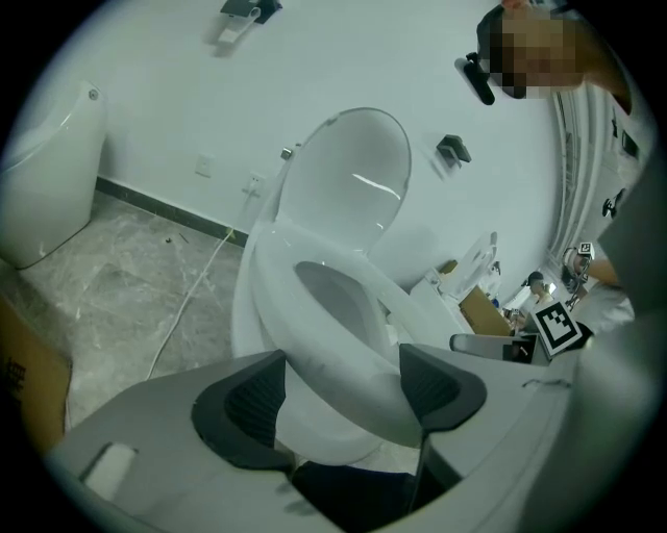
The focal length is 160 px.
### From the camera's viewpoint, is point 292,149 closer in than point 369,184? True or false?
true

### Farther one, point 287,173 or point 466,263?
point 466,263

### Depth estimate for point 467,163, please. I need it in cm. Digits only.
67.1

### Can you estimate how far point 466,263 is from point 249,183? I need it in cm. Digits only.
118.2

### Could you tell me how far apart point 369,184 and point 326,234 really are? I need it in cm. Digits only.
19.0

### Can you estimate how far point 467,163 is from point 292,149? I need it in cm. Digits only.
99.6

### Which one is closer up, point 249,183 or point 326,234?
point 326,234

